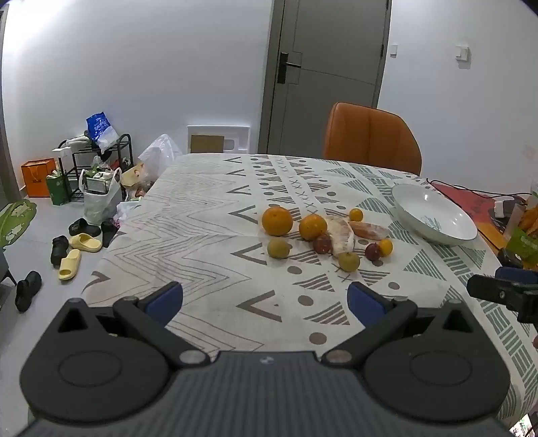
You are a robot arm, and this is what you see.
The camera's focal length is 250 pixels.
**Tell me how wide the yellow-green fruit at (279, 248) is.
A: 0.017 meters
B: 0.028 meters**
B

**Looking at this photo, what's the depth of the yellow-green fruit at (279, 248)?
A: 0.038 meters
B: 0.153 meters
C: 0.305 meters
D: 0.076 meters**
C

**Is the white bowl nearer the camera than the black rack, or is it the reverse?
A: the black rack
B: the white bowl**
B

